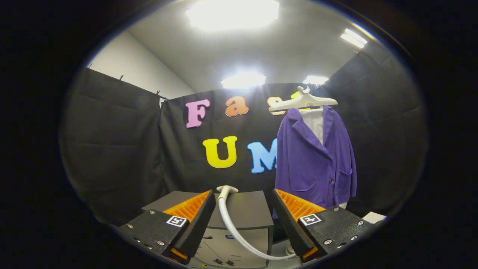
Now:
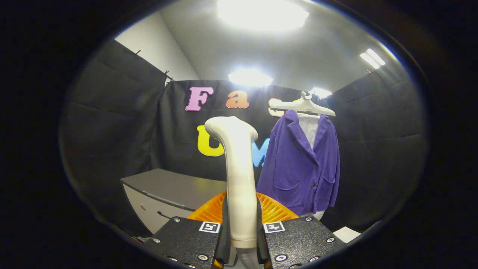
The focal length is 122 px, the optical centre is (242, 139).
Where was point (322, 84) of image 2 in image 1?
[314, 72]
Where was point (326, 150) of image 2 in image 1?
[337, 142]
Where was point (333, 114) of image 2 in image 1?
[335, 103]
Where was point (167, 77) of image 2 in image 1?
[160, 98]
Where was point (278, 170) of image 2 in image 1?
[292, 173]
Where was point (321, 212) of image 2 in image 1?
[344, 204]
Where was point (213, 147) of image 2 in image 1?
[223, 158]
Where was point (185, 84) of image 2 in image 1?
[180, 102]
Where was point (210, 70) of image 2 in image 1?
[202, 81]
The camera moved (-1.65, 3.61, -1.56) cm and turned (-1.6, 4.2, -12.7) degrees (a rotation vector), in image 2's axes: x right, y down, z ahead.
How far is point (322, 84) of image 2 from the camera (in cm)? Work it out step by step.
In image 1: (314, 72)
Lens distortion: too large to triangulate
Estimated depth: about 241.2 cm
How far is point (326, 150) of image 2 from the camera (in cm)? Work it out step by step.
In image 1: (337, 142)
Lens distortion: too large to triangulate
Estimated depth: about 47.3 cm
